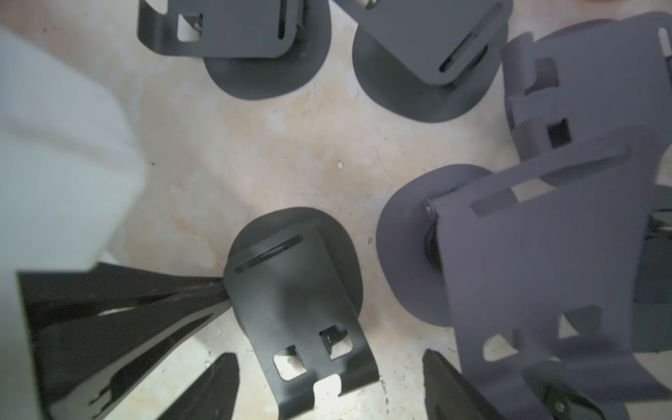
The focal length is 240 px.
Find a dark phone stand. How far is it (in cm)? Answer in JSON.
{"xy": [291, 284], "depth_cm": 12.5}
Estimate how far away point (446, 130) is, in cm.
13.5
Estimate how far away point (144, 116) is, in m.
0.153
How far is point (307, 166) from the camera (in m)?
0.143
